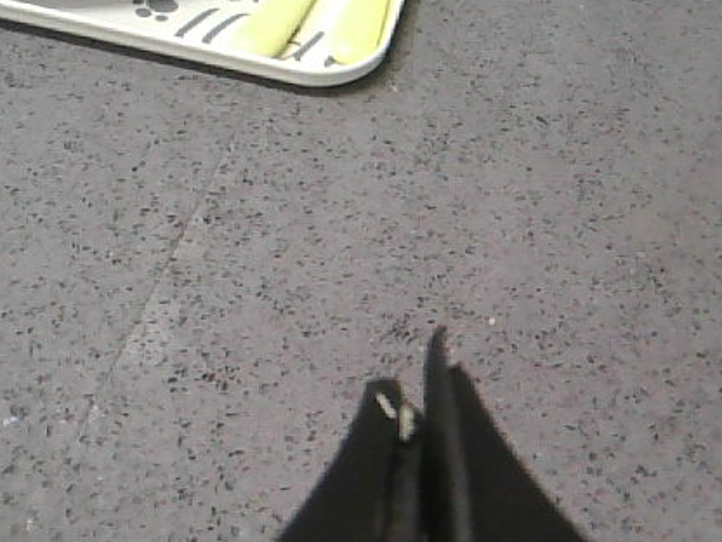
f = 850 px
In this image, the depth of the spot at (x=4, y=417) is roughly 25.5 cm.
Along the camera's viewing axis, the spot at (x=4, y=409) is 25.7 cm out.
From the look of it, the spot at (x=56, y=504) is 24.1 cm from the camera.
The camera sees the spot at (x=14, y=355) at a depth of 26.8 cm.
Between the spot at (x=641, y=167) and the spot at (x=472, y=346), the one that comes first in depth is the spot at (x=472, y=346).
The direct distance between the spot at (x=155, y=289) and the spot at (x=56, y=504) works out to 7.4 cm.
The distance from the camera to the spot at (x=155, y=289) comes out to 28.6 cm.
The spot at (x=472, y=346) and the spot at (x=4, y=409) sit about 14.2 cm from each other.
